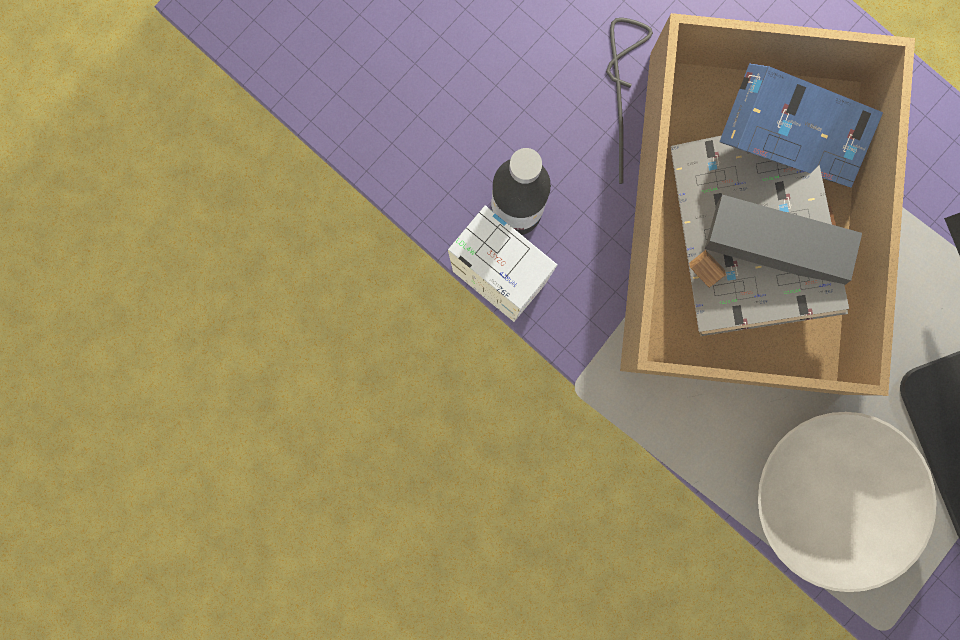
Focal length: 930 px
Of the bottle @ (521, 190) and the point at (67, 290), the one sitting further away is the point at (67, 290).
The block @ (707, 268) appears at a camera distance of 0.999 metres.
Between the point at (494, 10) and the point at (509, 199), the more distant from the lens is the point at (494, 10).
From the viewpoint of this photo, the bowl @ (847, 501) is 1.067 metres away.
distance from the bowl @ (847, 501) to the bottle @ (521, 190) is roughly 0.530 metres
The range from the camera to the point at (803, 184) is 1.020 metres.
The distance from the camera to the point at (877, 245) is 1.004 metres.
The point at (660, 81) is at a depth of 1.010 metres.
